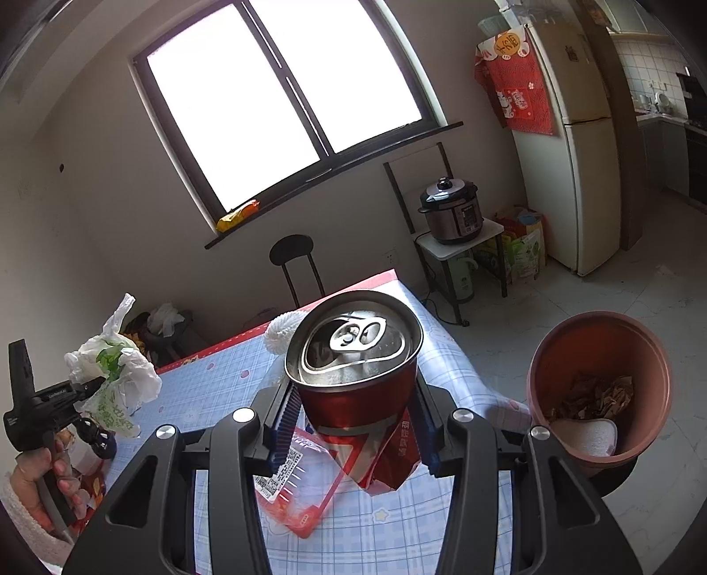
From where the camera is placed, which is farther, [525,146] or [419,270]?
[419,270]

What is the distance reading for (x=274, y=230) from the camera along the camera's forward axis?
1.382m

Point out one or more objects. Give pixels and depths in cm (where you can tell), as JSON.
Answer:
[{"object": "brown trash bin", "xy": [601, 389]}, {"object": "crushed red drink can", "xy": [354, 367], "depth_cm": 9.1}, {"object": "bag", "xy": [117, 381]}, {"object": "fridge", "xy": [570, 133]}, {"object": "pressure cooker", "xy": [453, 210], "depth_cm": 108.9}, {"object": "black stool", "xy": [291, 248], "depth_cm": 125.8}]

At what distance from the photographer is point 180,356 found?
4.514 feet

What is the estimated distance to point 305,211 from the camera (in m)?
1.367

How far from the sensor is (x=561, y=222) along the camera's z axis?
3.770 feet

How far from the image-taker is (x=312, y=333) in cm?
10.7

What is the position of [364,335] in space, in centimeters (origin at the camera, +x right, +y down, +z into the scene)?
(0.5, 1.5, 10.1)

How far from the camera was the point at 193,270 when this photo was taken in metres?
1.381

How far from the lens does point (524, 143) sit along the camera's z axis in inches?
43.78

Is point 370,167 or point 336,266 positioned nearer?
point 370,167

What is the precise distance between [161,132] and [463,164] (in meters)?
1.739

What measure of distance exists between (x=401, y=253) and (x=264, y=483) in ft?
4.777

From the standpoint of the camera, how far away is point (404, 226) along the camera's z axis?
1.508m

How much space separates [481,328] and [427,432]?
1.392 m

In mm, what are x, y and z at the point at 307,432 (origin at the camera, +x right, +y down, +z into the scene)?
(-68, 213, 378)

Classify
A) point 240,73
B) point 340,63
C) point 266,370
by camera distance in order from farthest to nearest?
point 340,63, point 240,73, point 266,370

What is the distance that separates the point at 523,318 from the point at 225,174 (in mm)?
1797
